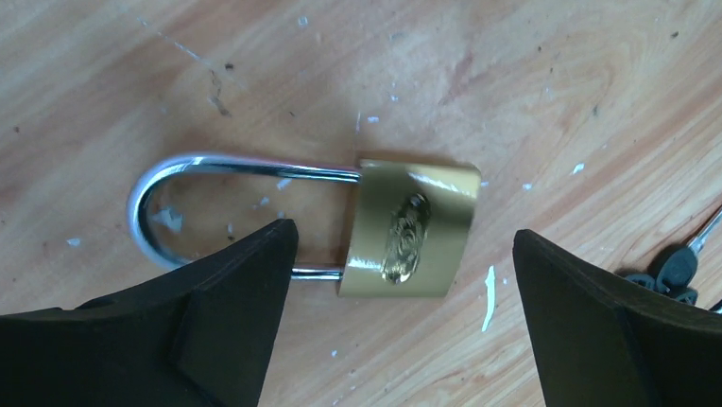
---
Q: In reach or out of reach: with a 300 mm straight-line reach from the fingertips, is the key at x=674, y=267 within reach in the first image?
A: yes
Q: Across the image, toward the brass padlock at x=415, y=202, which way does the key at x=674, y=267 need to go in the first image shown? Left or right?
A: left
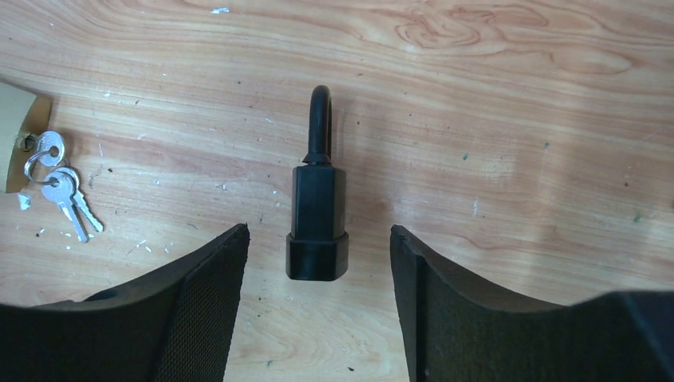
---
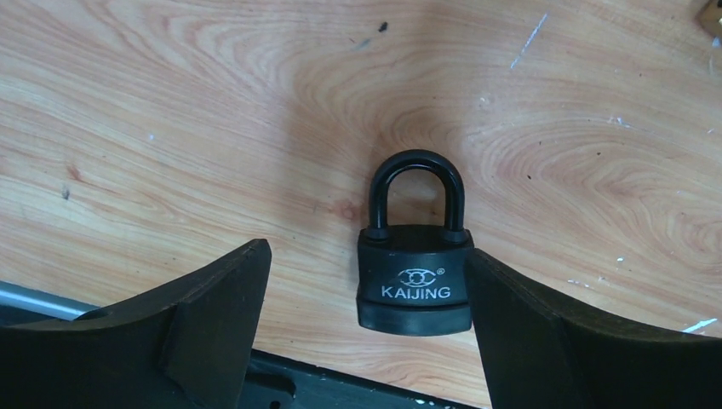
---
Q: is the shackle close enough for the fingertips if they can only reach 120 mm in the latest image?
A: yes
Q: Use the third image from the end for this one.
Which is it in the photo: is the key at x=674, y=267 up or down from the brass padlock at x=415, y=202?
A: down
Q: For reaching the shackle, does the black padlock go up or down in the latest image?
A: up
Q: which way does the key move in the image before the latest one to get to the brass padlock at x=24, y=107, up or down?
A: up
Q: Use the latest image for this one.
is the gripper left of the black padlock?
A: yes
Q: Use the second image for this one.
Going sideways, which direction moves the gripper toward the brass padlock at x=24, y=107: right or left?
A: left
